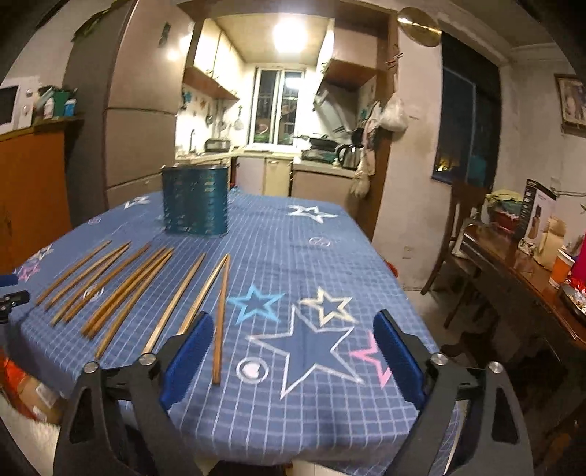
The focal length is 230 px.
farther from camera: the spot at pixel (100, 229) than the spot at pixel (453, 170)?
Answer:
No
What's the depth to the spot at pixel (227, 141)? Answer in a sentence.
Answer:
Its depth is about 289.2 cm.
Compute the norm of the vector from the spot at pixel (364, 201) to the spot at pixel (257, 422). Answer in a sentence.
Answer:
That's roughly 161.4 cm.
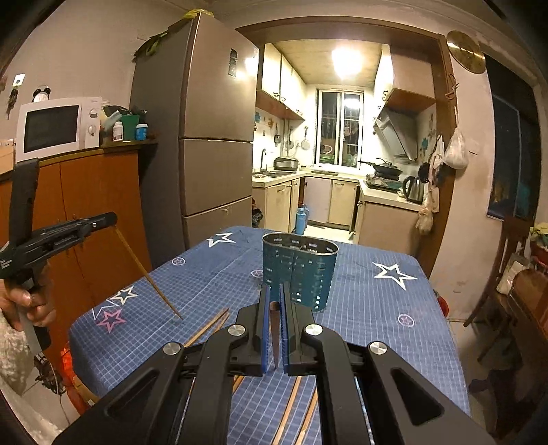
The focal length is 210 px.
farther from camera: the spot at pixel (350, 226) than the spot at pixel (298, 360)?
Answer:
Yes
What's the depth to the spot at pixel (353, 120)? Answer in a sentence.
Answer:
Its depth is about 298.8 cm.
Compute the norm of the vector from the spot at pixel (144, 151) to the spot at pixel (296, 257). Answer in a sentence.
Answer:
That's roughly 104.2 cm.
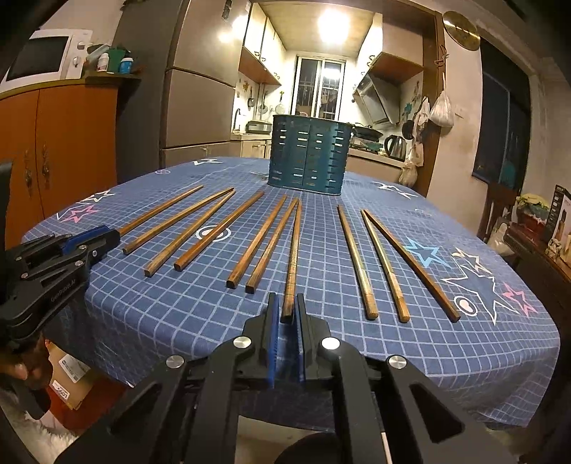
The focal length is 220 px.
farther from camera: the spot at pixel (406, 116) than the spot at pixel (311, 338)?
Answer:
Yes
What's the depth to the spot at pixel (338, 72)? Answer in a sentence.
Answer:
Its depth is about 269.6 cm.
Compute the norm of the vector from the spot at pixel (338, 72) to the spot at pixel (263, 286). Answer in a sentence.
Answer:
That's roughly 389.3 cm.
